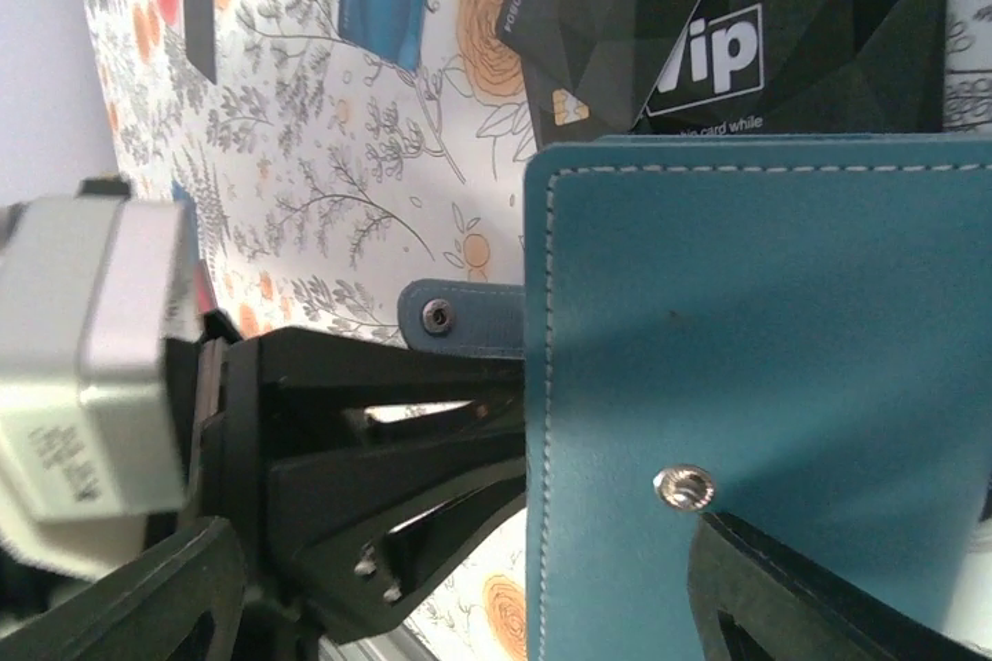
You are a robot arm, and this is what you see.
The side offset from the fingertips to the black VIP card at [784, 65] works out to six centimetres to the right.
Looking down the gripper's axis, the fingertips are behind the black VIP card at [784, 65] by five centimetres.
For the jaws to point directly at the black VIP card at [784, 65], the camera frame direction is up.
